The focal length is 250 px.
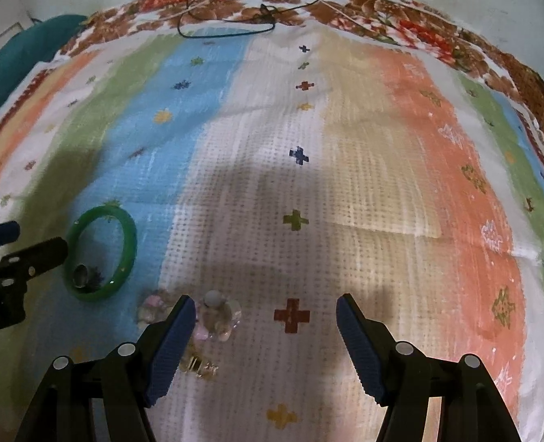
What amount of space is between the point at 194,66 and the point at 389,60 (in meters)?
0.299

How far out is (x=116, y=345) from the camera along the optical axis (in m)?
0.120

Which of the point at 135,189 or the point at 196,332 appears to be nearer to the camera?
the point at 196,332

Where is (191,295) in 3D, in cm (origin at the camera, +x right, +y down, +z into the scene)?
(-4.7, 4.3, 13.7)

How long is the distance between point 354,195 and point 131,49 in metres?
0.460

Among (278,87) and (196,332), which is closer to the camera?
(196,332)

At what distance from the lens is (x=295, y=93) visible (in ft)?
0.764

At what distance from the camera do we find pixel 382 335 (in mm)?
74

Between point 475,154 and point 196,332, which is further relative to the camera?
point 475,154

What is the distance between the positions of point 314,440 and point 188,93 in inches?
12.47

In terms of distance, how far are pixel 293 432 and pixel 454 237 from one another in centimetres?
17.9

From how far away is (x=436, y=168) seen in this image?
0.195m

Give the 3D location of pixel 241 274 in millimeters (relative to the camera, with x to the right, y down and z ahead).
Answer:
(-18, 31, 143)

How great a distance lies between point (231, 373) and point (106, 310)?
93 mm

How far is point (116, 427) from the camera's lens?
36mm

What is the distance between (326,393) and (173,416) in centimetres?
8.8

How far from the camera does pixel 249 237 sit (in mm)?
154

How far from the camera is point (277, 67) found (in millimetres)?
264

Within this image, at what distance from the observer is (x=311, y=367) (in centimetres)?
11.8

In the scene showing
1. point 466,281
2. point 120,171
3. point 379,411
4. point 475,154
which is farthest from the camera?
point 475,154

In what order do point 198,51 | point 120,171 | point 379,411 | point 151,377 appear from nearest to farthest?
point 151,377
point 379,411
point 120,171
point 198,51

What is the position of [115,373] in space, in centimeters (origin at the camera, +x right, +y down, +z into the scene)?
(-4.8, 4.6, 5.5)

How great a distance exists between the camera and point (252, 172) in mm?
178
